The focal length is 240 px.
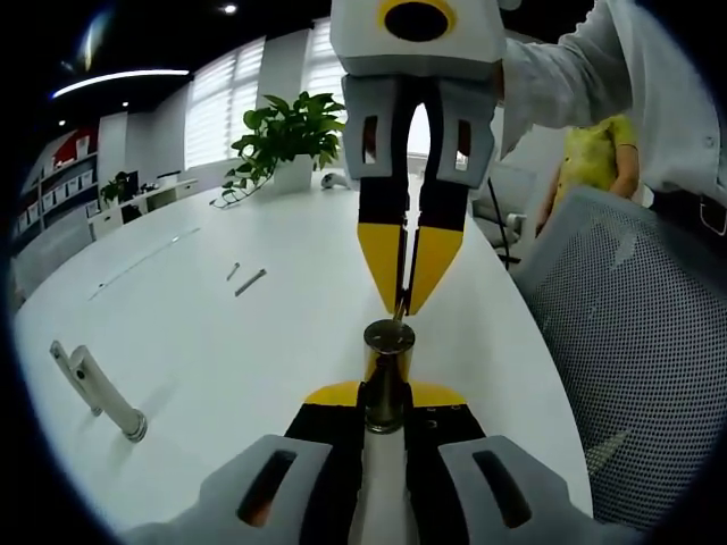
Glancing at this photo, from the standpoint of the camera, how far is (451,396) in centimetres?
8.7

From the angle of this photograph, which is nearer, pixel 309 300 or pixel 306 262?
pixel 309 300

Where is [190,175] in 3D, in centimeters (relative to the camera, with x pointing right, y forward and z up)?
(-302.6, 262.9, 159.6)

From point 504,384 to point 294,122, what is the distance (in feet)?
2.60

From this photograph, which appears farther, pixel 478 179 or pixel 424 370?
pixel 424 370

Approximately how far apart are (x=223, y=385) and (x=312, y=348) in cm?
7.1

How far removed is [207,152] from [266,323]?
3844 millimetres

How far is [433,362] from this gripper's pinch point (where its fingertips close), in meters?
0.05

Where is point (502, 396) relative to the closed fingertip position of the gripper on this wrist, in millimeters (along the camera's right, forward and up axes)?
(76, 13, -20)

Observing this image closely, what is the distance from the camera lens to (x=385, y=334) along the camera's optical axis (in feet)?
0.32

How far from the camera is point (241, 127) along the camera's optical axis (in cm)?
224.7

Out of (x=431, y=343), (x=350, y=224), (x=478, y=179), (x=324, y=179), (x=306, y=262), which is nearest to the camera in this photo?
(x=478, y=179)

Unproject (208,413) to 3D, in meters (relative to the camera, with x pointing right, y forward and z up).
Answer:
(-0.104, 0.097, -0.082)

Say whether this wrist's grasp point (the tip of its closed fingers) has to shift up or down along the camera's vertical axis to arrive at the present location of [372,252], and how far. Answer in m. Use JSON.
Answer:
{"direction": "up", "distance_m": 0.070}

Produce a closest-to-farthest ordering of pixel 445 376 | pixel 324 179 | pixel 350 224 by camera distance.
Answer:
pixel 445 376, pixel 350 224, pixel 324 179

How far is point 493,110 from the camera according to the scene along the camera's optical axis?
0.291ft

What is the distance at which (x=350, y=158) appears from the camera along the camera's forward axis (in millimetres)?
108

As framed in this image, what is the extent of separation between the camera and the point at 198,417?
9.3 cm

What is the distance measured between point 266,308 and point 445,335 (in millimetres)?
156

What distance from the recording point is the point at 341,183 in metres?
0.82

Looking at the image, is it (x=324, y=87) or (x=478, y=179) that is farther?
(x=324, y=87)

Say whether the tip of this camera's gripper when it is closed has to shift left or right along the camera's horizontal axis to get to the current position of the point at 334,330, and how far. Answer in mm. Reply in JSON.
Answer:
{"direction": "left", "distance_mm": 40}

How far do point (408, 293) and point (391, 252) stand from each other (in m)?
0.02

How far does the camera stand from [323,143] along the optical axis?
0.69 m

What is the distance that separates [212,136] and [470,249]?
3.78m

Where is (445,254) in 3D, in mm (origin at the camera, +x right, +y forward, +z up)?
(30, 109, 10)

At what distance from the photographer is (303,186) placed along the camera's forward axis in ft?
2.48
